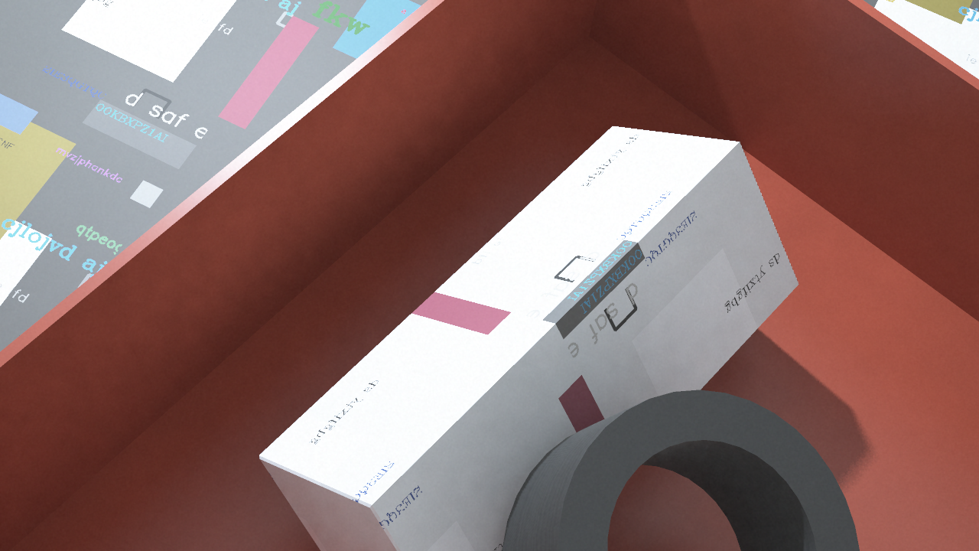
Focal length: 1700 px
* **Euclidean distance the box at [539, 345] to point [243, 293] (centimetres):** 13
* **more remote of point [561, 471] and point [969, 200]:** point [969, 200]
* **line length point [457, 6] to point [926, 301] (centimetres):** 24
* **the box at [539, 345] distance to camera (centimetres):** 58
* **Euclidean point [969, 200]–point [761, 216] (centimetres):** 9
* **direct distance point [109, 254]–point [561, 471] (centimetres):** 24
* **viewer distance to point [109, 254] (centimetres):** 69
